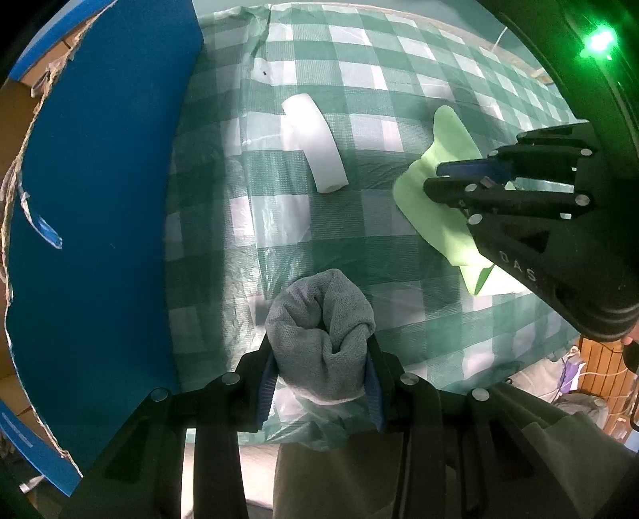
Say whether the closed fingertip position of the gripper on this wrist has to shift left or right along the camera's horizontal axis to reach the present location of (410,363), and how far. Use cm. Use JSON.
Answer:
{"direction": "right", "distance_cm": 6.2}

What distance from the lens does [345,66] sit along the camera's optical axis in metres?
0.14

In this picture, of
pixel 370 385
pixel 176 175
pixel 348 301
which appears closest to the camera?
pixel 370 385

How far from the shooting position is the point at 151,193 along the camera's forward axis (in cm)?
12.0

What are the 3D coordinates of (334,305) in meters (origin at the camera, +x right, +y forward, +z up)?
(0.007, 0.108, -0.016)

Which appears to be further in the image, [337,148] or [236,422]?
[337,148]

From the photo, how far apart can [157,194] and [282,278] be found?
9.7cm

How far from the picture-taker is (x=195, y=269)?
0.432 feet

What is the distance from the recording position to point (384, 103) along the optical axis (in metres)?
0.14

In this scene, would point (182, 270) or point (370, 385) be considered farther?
point (182, 270)

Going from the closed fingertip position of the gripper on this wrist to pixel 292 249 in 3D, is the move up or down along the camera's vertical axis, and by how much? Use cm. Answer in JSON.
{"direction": "up", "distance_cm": 4.6}

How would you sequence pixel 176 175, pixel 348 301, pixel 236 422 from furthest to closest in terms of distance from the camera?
pixel 176 175
pixel 348 301
pixel 236 422

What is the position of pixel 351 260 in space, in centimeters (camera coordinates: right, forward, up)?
(1.9, 14.2, 0.5)

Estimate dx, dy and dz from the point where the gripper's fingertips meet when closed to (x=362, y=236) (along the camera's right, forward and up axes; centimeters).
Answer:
(2.6, 1.2, 5.4)

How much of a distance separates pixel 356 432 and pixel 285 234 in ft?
0.47

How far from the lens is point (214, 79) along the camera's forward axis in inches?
5.00

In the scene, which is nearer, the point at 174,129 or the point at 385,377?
the point at 385,377

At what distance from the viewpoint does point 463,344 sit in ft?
0.50

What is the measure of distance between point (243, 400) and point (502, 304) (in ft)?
0.64

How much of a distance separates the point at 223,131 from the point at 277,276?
10.0 cm

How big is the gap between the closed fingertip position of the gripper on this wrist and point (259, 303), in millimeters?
37

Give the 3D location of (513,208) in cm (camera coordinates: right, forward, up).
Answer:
(7.1, 6.6, 2.2)

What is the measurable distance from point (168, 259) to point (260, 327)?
0.07 m

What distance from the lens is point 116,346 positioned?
0.09m

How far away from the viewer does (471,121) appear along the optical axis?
0.15m

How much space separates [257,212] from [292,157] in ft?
0.13

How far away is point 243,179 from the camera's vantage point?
0.434 feet
